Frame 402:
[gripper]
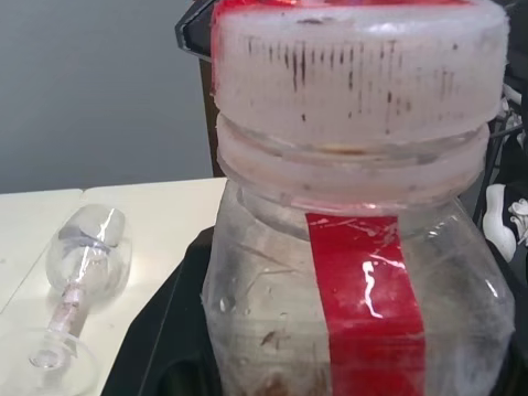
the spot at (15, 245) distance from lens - 49.1 cm
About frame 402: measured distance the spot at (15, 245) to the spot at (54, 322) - 20.7 cm
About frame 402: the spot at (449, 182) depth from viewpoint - 5.9 cm
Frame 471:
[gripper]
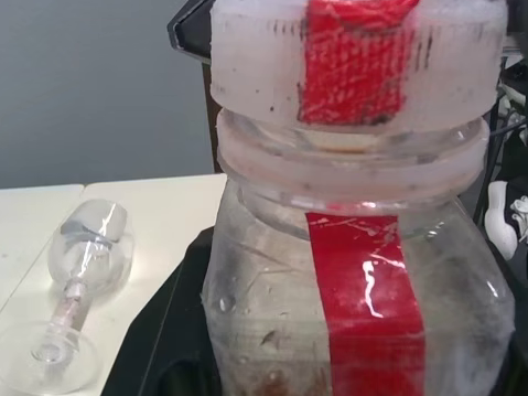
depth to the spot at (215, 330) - 6.1 cm
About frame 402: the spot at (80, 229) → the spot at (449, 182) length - 38.8 cm
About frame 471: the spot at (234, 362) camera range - 5.9 cm
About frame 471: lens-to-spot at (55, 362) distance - 32.8 cm
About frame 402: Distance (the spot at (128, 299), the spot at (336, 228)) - 37.4 cm
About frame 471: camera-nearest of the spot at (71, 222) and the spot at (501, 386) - The spot at (501, 386)
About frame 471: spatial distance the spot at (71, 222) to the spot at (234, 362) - 38.6 cm
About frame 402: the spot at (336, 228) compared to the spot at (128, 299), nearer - The spot at (336, 228)
